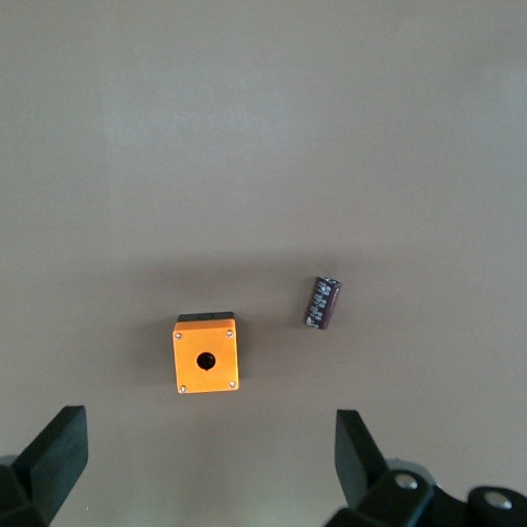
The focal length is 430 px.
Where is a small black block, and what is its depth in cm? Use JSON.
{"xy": [322, 302], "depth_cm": 52.0}
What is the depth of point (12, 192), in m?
0.50
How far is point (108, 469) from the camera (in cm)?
58.1
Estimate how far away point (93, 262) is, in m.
0.52
